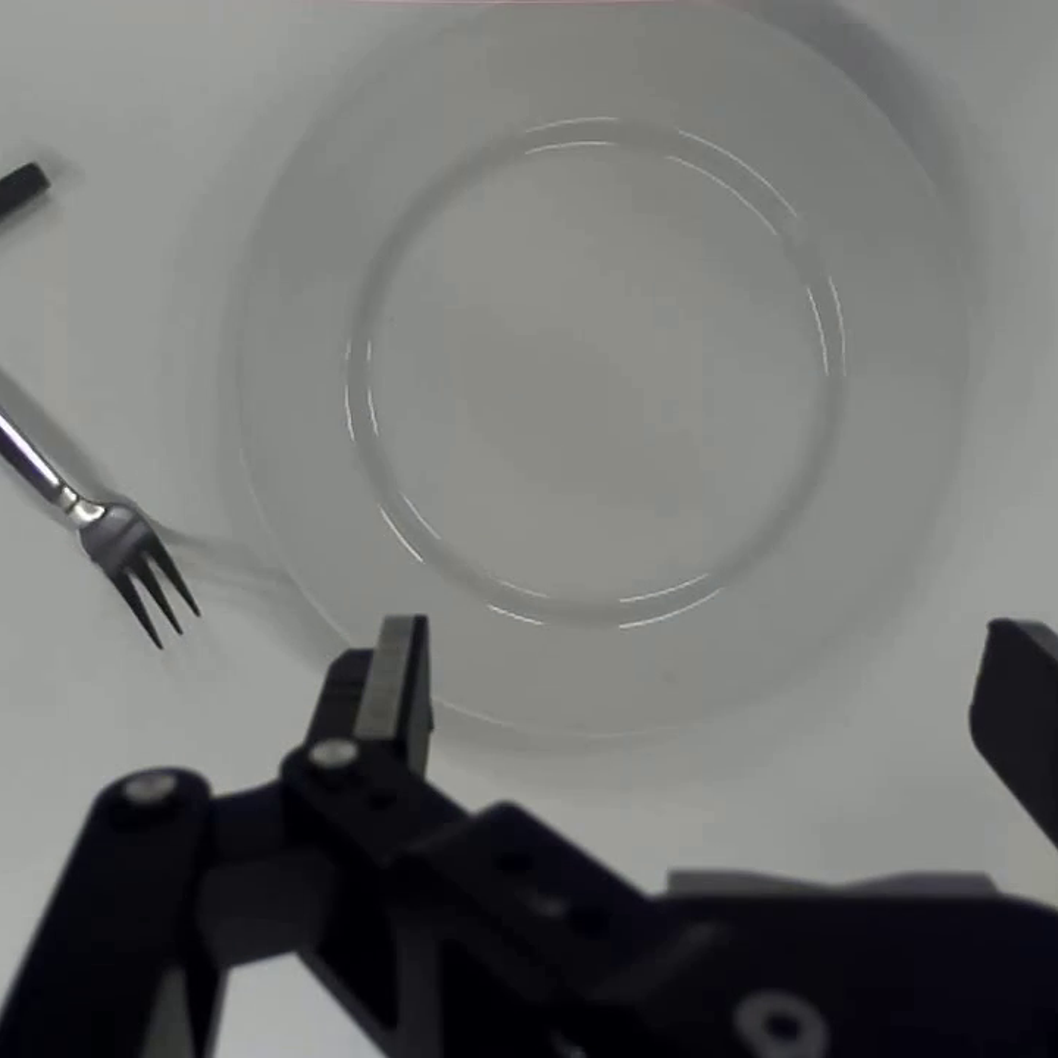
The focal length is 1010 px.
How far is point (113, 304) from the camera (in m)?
0.367
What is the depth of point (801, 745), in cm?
39.0
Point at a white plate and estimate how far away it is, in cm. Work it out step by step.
Location: (603, 325)
Endpoints: (240, 369), (964, 369)
Span in the image = 964 − 240 = 724 px
True span ≈ 25.3 cm
Depth = focal length × true span ÷ span in the image = 1010 × 25.3 ÷ 724 = 35.3 cm
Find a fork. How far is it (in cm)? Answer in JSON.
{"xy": [112, 526], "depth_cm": 37.5}
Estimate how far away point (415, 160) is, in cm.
34.7
